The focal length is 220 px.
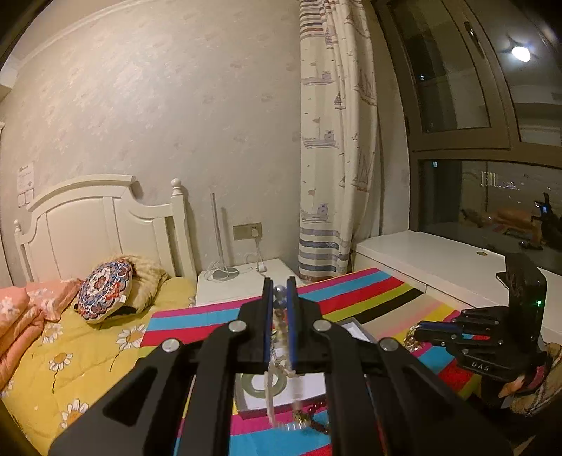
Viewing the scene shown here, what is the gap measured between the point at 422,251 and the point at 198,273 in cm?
121.3

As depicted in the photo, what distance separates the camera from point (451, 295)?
1.512 ft

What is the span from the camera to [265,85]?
1.14 metres

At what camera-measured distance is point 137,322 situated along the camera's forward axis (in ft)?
2.44

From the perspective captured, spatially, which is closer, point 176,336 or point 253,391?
point 253,391

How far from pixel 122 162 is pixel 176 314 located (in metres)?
1.01

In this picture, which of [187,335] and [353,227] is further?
[353,227]

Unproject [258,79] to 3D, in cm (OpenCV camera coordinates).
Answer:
(-13.7, -95.3, 111.9)

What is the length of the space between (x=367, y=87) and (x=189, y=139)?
97.6 centimetres

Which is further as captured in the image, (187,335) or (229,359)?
(187,335)

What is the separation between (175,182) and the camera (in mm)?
1067

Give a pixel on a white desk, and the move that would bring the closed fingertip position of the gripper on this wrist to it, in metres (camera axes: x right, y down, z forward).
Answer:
(439, 260), offset (0.572, 0.070, 0.491)

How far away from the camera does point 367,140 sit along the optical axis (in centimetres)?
78.8

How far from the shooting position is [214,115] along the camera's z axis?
110.6 cm

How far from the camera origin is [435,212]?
3.192 ft

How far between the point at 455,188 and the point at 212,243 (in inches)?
55.23

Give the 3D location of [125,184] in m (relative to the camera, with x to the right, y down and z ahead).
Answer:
(-0.877, -0.265, 0.979)

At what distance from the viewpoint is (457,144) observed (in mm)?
662

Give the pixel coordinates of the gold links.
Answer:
[410,339]
